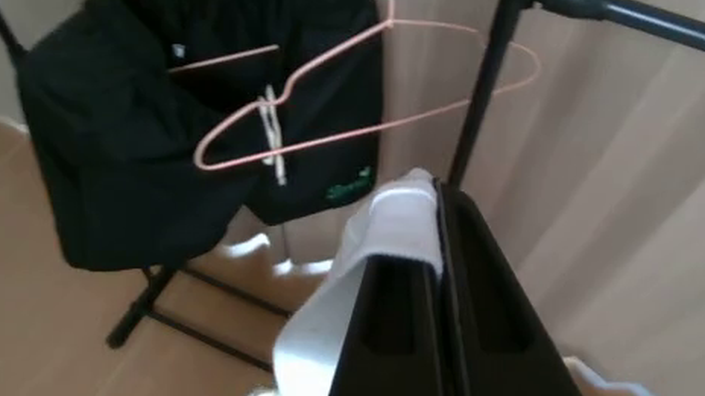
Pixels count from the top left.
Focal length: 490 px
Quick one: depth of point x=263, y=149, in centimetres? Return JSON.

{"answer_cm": 73.7}

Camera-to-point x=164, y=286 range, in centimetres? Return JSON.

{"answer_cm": 154.4}

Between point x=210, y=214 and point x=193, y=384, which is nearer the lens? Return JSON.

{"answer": "point x=210, y=214"}

